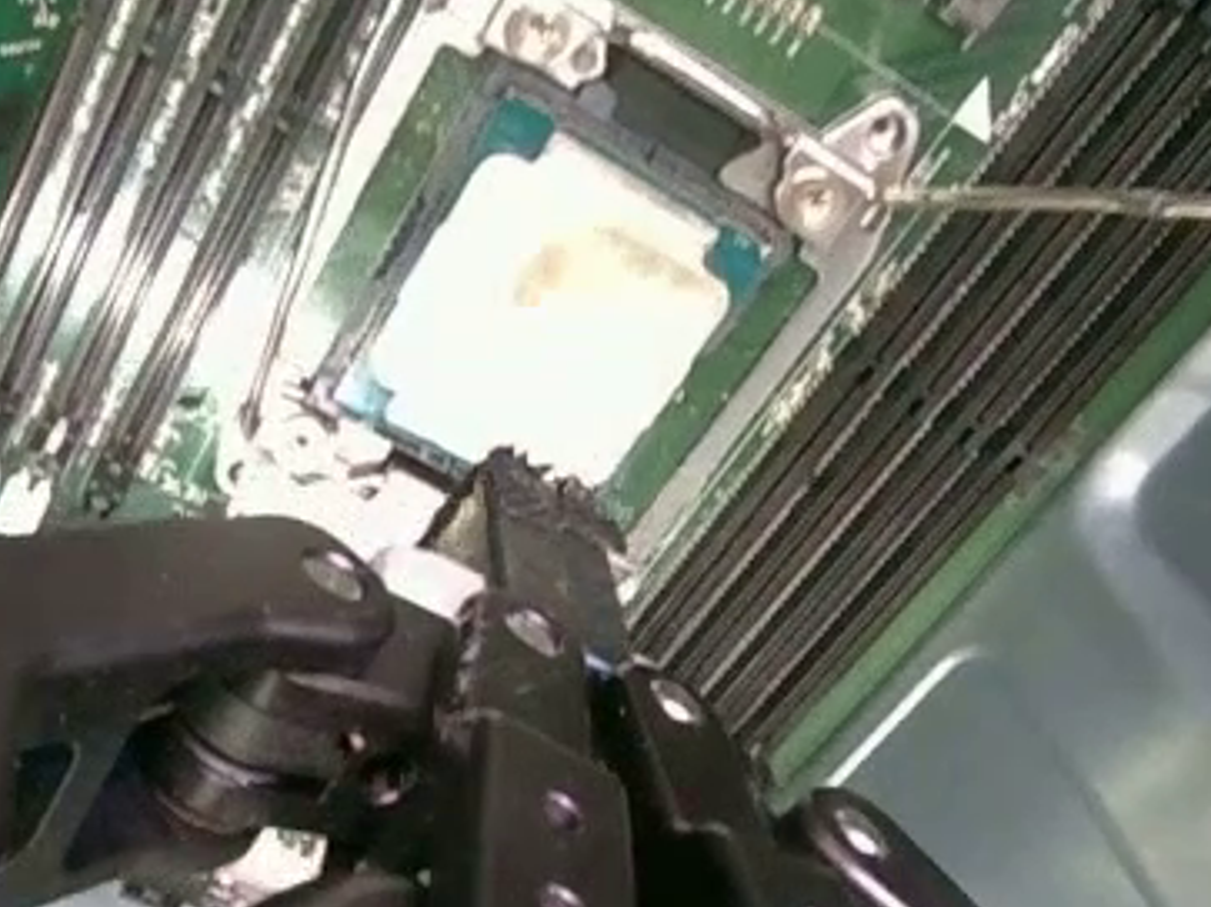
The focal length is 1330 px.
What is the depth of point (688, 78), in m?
0.181
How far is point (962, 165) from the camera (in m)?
0.189
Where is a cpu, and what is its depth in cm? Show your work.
Position in the image: (538, 328)
Edge pixels: (466, 456), (634, 187)
Apparent span = sqrt((634 - 466)^2 + (456 - 187)^2) = 317 px
True span ≈ 4.7 cm
Depth = focal length * true span / apparent span = 1330 * 4.7 / 317 = 19.7 cm
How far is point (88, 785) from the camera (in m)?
0.099
